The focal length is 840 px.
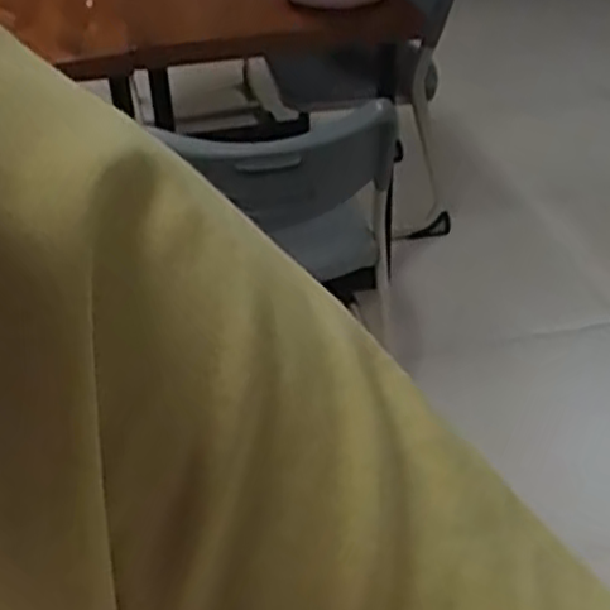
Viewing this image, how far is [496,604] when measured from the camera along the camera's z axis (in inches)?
6.14

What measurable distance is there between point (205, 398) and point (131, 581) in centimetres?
3.2

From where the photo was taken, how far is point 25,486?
12.7 centimetres

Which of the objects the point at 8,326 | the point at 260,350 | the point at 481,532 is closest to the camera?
the point at 8,326

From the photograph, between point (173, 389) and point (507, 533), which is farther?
point (507, 533)

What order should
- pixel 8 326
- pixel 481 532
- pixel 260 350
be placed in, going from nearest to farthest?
pixel 8 326 < pixel 260 350 < pixel 481 532

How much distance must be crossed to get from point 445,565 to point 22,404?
81 millimetres

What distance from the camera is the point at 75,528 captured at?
5.08 inches

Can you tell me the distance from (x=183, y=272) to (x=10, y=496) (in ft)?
0.147

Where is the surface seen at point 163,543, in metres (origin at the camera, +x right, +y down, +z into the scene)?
(-0.023, 0.038, 0.134)

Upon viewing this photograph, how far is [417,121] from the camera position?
222.9 cm

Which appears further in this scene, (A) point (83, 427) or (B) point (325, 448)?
(B) point (325, 448)

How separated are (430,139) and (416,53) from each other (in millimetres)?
232

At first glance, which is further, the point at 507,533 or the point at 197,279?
the point at 507,533

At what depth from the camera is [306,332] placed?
0.156 metres

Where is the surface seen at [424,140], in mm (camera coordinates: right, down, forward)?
(322, -441, 2239)

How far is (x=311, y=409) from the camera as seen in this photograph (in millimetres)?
147

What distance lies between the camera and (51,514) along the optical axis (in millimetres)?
128

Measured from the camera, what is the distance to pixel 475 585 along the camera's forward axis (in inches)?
6.12

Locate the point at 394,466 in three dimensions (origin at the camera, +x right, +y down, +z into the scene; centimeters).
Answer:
(1.7, 3.0, 15.7)

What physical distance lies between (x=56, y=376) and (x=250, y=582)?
0.152 feet

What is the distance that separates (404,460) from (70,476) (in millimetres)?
64

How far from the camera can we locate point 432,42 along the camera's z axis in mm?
2108
